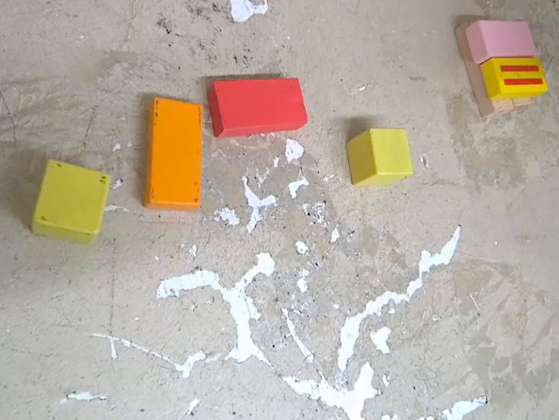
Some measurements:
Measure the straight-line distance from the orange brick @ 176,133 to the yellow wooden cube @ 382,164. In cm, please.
About 13.0 cm
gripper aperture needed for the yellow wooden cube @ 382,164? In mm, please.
About 41 mm
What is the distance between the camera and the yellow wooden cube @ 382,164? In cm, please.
About 32.5 cm
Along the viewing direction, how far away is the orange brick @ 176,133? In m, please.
About 0.287 m
